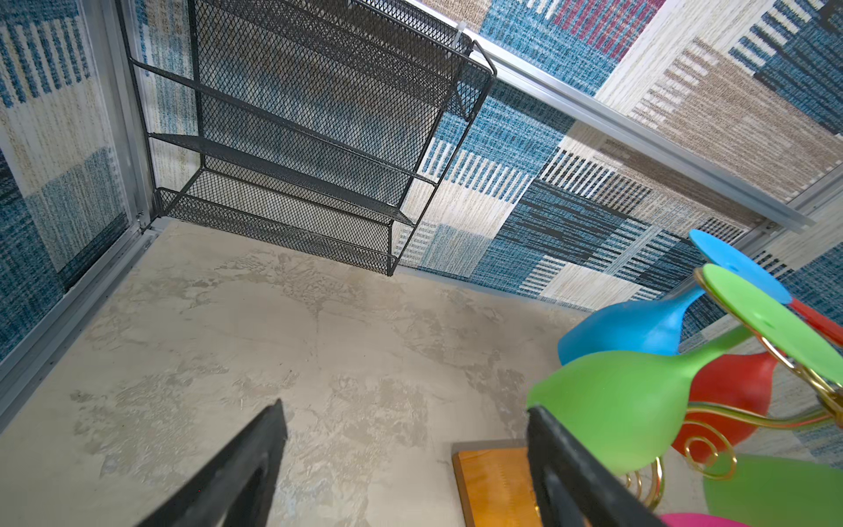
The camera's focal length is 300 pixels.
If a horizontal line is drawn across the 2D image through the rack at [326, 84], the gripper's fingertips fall below it.
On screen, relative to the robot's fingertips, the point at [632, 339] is higher.
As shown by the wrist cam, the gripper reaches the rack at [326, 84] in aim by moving up.
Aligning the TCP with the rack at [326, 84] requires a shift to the left.
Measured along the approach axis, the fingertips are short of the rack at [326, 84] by 422 mm.
